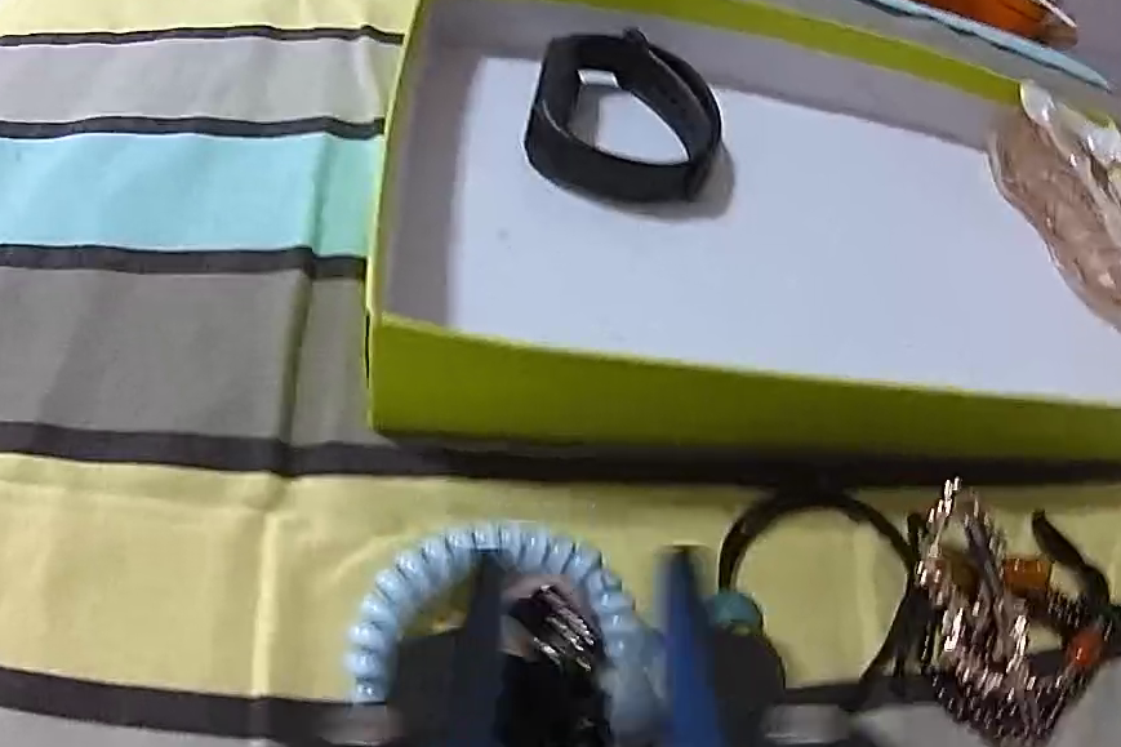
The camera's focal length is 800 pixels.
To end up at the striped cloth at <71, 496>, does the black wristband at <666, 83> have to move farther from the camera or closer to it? closer
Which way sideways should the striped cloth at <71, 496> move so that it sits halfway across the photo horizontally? right
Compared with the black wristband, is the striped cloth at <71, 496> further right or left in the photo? left
